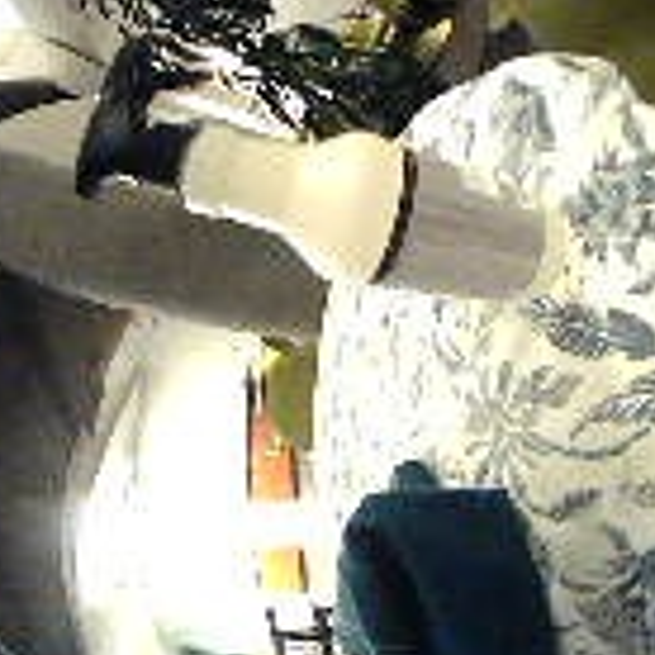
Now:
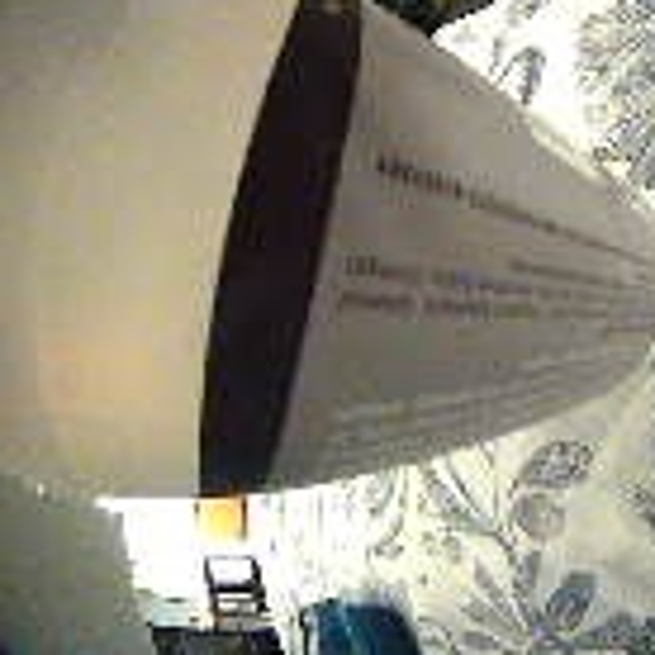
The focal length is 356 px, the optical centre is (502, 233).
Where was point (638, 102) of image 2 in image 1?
[508, 143]
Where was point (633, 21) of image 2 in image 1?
[508, 100]
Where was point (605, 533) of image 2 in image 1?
[509, 333]
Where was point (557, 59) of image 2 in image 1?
[480, 125]
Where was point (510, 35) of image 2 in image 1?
[460, 112]
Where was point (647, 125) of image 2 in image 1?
[511, 153]
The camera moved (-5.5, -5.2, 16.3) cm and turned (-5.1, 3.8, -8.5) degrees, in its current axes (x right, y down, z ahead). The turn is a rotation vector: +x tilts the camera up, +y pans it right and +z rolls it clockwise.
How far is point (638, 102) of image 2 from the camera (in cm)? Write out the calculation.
Same point in image 1: (508, 143)
Lens distortion: too large to triangulate
Depth ≈ 13.3 cm
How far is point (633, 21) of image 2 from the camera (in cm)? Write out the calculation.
Same point in image 1: (508, 100)
Lens distortion: too large to triangulate
Depth ≈ 14.4 cm
